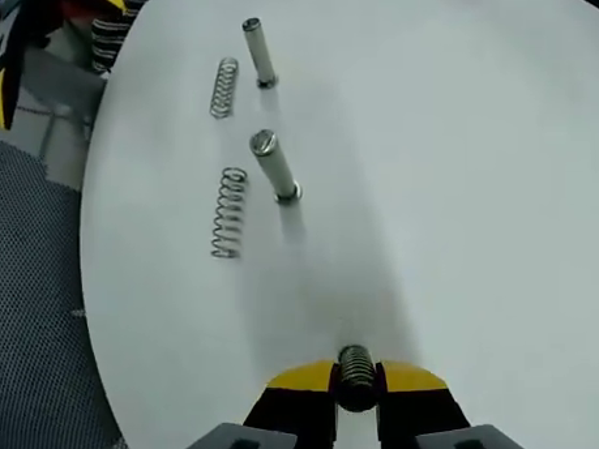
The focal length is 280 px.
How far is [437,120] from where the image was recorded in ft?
0.527

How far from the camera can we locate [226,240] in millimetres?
156

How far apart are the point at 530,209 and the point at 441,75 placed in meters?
0.122

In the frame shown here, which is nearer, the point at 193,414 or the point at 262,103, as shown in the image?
the point at 193,414

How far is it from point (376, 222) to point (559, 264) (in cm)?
13.3

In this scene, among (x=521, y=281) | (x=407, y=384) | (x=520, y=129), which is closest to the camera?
(x=407, y=384)

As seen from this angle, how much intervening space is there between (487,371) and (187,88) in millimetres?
296

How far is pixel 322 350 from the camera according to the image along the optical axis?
0.133 meters

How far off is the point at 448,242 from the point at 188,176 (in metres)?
0.166

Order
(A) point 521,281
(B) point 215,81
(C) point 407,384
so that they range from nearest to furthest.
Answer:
1. (C) point 407,384
2. (A) point 521,281
3. (B) point 215,81

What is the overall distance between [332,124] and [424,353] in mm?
147

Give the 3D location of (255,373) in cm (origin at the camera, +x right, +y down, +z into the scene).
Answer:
(-2.7, 8.0, 13.4)

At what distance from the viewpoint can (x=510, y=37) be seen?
0.605 ft

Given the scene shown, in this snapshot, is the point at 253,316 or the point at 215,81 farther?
the point at 215,81

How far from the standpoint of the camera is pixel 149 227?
0.550 ft

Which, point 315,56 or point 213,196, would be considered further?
point 315,56

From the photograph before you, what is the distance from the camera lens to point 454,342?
0.123 m

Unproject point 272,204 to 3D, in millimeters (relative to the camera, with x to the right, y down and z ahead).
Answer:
(-16, -12, 159)

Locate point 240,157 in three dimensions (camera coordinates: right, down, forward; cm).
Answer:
(-3.8, -4.3, 17.0)

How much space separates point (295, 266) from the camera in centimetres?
14.7

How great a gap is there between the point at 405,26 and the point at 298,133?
0.516 feet

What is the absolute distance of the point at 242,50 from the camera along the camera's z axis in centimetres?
20.4

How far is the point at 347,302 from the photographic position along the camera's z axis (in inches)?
5.43
